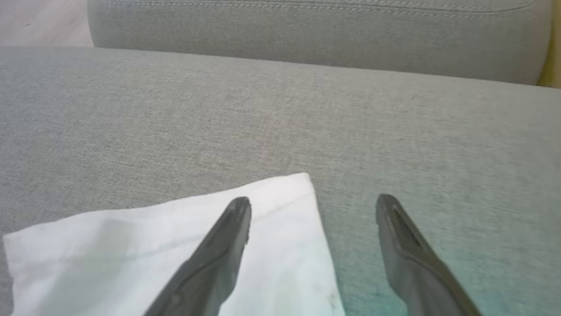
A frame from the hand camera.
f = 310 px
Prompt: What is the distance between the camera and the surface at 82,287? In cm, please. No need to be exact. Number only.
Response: 12

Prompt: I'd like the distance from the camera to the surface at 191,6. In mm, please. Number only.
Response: 359

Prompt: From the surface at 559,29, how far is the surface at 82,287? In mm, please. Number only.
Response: 465

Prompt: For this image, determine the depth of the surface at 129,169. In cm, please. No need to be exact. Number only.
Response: 17

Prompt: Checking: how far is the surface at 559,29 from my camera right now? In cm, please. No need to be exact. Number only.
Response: 32

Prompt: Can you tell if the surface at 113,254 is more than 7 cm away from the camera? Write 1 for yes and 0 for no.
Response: 1

